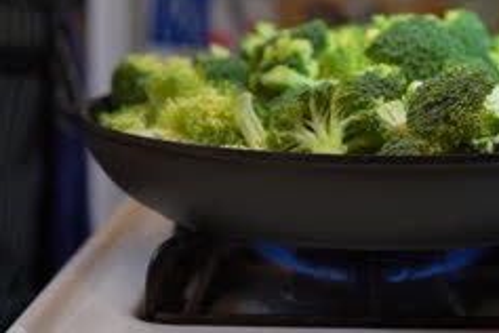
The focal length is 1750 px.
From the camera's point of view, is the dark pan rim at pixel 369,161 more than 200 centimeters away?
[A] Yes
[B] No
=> B
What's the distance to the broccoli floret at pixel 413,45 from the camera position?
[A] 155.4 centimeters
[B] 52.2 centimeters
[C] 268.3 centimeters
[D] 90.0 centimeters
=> D
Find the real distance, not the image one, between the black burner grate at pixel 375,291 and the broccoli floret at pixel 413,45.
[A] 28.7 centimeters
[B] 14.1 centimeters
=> B
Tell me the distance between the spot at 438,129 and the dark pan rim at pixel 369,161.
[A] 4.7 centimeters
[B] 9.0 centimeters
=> A
